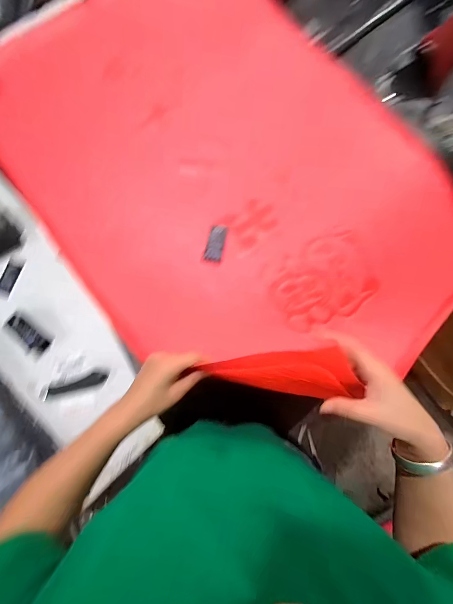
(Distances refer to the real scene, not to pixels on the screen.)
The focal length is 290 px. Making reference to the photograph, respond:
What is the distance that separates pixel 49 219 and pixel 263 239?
42.5 centimetres

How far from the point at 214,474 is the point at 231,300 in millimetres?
337

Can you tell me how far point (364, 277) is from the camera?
60.1 cm

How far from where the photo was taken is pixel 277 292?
0.570 metres

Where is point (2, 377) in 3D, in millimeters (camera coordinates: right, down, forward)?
(-488, 165, 638)

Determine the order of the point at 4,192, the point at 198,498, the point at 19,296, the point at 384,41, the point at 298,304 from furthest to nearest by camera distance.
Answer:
the point at 384,41 > the point at 4,192 > the point at 19,296 > the point at 298,304 > the point at 198,498

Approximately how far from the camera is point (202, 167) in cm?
65.6

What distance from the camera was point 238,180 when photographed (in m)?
0.667

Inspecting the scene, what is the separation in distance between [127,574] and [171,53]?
2.956 ft

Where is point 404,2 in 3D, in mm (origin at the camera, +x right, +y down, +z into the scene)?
(536, -904, 873)

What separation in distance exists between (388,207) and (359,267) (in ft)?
0.444

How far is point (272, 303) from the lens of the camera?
0.566m

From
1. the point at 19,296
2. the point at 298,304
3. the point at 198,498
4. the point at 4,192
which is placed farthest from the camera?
the point at 4,192

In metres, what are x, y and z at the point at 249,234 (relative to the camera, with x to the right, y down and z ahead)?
(0.048, -0.141, 0.602)

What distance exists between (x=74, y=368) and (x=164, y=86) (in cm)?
66.4

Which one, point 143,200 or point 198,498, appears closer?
point 198,498

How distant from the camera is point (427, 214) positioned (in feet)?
1.966

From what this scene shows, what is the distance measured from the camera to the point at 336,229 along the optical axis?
586 mm

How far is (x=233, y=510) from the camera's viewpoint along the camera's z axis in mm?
260

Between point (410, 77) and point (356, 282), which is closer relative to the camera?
point (356, 282)

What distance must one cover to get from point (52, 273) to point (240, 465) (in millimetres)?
613

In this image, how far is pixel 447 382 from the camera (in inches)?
40.83

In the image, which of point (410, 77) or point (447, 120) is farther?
point (410, 77)
